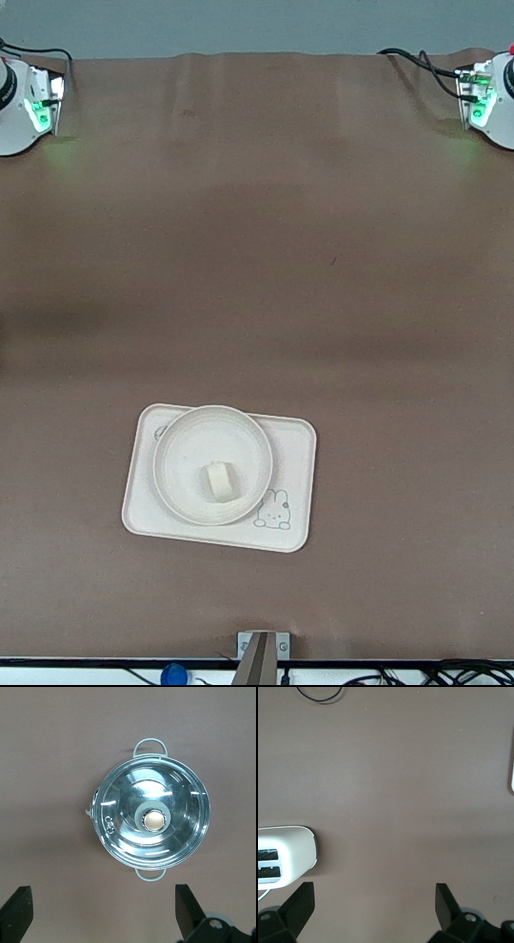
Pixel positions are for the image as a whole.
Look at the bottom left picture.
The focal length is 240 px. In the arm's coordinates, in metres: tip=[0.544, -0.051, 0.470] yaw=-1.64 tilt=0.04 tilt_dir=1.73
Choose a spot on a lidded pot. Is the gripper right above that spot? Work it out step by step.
Lidded pot: pixel (151, 818)
Going straight down, the gripper lands at: (121, 803)
Error right in the picture: about 0.060 m
Error up in the picture: about -0.013 m
Picture right, in the arm's axes = (cos(yaw), sin(yaw)) = (cos(-1.64), sin(-1.64)) = (-0.069, -0.998)
Picture up, in the arm's axes = (-sin(yaw), cos(yaw)) = (0.998, -0.069)
Move = error right * picture right + error up * picture up = 0.060 * (-0.069, -0.998) + (-0.013) * (0.998, -0.069) = (-0.017, -0.059) m
Goal = tip + move = (0.544, -0.051) + (-0.017, -0.059) = (0.527, -0.110) m
Distance to move = sqrt((-0.017)^2 + (-0.059)^2) = 0.061 m
Lined up (within 0.02 m)? 0.061 >= 0.02, so no
